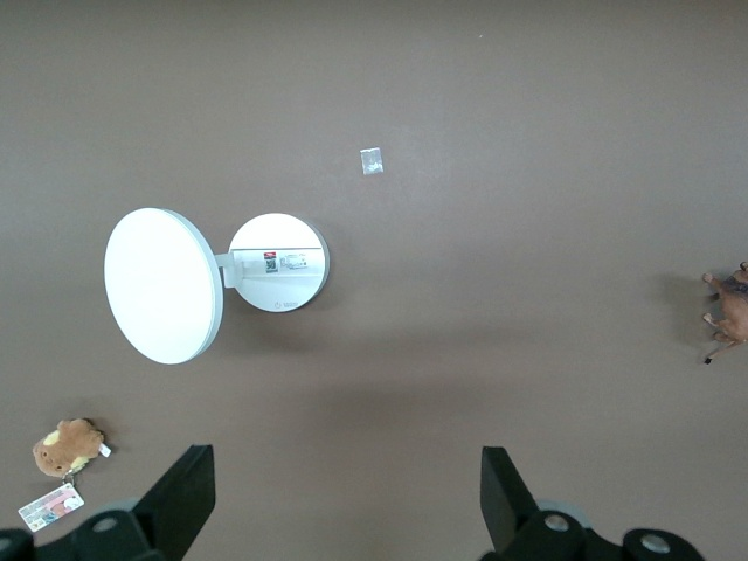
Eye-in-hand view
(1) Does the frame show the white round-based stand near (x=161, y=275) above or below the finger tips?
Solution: Above.
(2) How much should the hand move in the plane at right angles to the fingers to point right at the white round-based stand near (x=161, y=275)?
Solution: 147 mm left, then 55 mm up.
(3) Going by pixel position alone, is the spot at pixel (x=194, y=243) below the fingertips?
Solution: No.
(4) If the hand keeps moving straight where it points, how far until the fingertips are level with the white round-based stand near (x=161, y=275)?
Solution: 170 mm.
